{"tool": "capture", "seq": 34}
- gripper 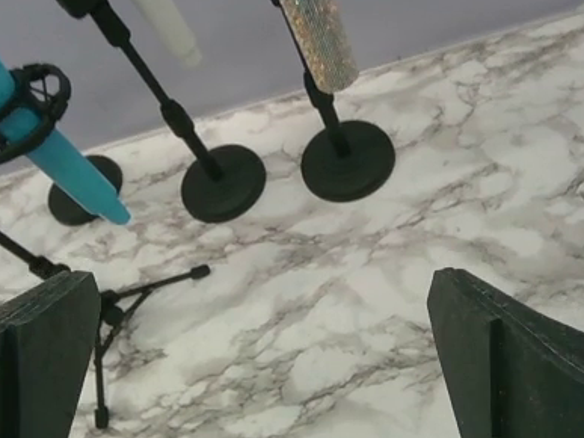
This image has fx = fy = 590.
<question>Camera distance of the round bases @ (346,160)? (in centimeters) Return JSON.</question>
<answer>{"estimate_cm": 67.5}</answer>
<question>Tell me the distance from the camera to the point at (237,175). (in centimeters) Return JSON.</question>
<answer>{"estimate_cm": 71.4}</answer>
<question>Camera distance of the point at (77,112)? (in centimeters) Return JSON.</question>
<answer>{"estimate_cm": 79.9}</answer>
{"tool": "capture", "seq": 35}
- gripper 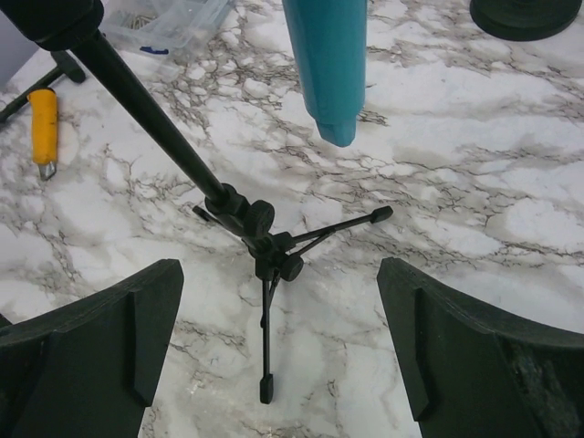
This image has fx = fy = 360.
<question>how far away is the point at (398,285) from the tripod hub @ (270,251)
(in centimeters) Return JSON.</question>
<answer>{"estimate_cm": 14.7}</answer>
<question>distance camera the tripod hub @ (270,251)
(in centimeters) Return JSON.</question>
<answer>{"estimate_cm": 26.2}</answer>
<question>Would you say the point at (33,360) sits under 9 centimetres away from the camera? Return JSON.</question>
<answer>{"estimate": true}</answer>
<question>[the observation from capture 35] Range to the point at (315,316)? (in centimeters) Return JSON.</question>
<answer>{"estimate_cm": 31.7}</answer>
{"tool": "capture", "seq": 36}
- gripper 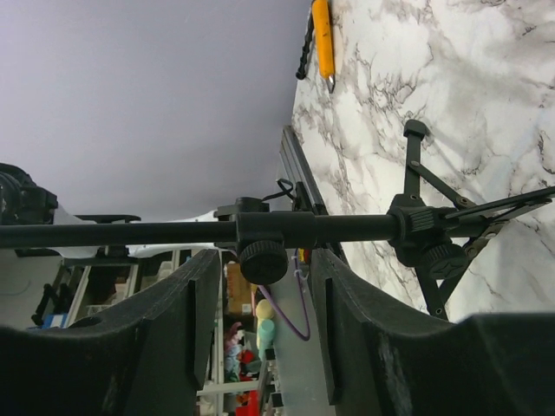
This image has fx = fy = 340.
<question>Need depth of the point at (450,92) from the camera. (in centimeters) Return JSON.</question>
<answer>{"estimate_cm": 24.3}</answer>
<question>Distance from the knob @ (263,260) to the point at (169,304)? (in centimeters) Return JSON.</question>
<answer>{"estimate_cm": 6.5}</answer>
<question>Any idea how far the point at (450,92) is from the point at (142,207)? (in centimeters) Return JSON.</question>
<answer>{"estimate_cm": 80.3}</answer>
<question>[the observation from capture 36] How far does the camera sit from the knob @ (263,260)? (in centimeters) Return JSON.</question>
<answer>{"estimate_cm": 14.6}</answer>
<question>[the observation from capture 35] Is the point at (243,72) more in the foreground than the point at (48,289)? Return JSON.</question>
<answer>{"estimate": false}</answer>
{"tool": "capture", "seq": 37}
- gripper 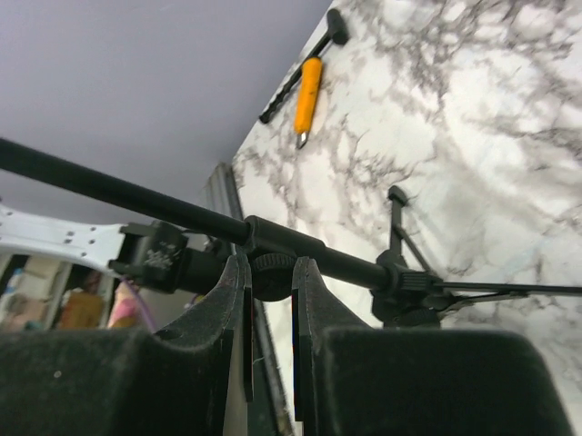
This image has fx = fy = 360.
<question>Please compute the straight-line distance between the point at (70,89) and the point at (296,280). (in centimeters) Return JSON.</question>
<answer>{"estimate_cm": 66.2}</answer>
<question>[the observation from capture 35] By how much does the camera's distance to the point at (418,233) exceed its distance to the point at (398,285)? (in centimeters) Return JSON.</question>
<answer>{"estimate_cm": 20.2}</answer>
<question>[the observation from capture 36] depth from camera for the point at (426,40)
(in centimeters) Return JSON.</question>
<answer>{"estimate_cm": 27.0}</answer>
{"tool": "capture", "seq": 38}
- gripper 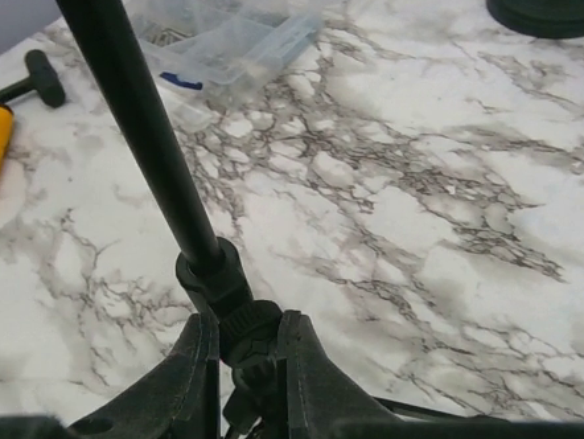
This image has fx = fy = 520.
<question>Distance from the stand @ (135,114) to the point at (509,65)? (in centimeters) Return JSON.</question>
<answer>{"estimate_cm": 39.8}</answer>
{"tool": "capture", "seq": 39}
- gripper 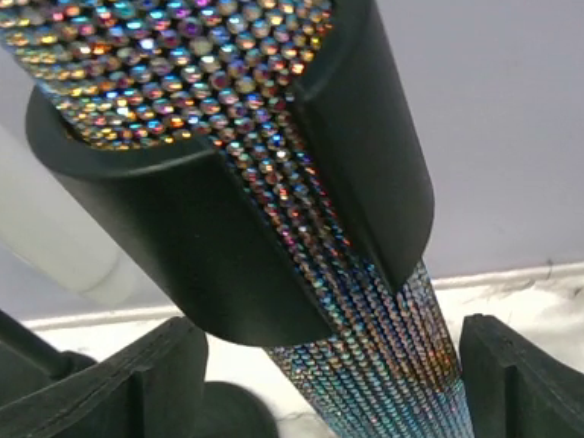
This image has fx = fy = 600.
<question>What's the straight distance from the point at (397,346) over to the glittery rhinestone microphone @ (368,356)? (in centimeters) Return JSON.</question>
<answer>{"estimate_cm": 0.6}</answer>
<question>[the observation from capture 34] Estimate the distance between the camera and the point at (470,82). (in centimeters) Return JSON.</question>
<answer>{"estimate_cm": 69.8}</answer>
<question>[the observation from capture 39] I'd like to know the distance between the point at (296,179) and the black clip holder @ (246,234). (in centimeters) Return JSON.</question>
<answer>{"estimate_cm": 1.0}</answer>
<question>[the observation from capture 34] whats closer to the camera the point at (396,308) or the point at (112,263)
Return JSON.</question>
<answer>{"estimate": "point at (396,308)"}</answer>
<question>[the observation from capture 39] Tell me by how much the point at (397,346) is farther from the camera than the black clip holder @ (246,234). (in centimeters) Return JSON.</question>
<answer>{"estimate_cm": 2.8}</answer>
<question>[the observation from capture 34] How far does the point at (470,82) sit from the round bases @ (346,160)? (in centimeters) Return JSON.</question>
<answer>{"estimate_cm": 17.8}</answer>
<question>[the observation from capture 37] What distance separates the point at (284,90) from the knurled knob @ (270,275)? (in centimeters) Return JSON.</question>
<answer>{"estimate_cm": 48.0}</answer>
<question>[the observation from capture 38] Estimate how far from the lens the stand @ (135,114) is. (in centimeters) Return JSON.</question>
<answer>{"estimate_cm": 10.1}</answer>
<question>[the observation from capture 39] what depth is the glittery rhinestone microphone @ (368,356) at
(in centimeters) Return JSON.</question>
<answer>{"estimate_cm": 10.3}</answer>
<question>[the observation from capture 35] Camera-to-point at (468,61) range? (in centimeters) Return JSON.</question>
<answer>{"estimate_cm": 38.8}</answer>
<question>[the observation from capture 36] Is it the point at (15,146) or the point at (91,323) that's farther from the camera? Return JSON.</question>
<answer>{"estimate": "point at (15,146)"}</answer>
